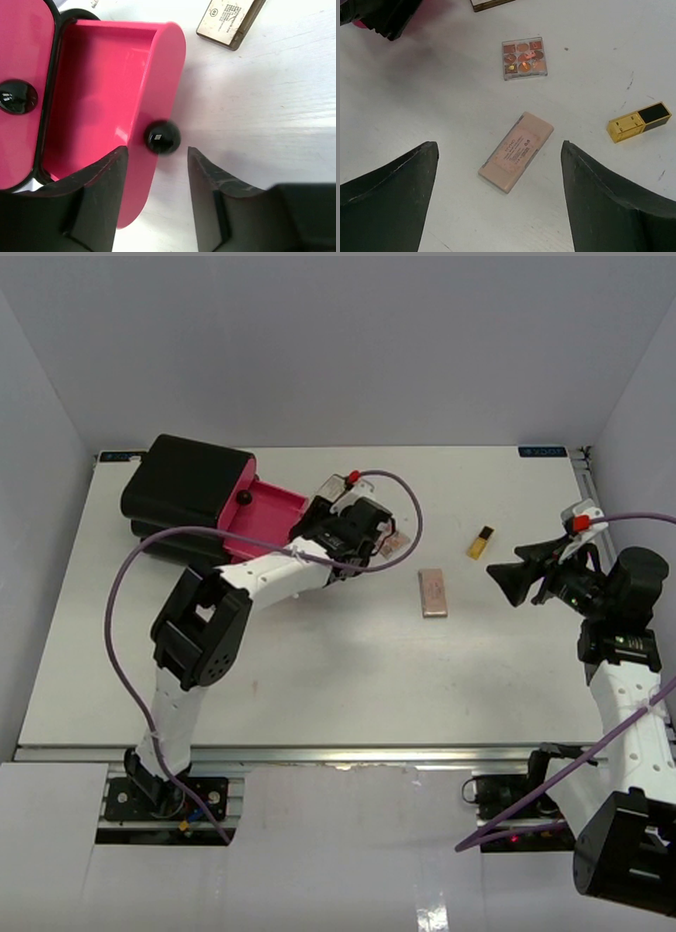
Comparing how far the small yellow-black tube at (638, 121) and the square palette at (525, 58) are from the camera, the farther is the square palette.
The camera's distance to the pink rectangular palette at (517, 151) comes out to 38.0 cm.
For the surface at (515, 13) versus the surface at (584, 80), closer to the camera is the surface at (584, 80).
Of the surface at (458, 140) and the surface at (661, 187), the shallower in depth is the surface at (661, 187).
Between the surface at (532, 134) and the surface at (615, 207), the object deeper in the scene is the surface at (532, 134).
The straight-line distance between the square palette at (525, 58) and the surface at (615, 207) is 40.2 cm.
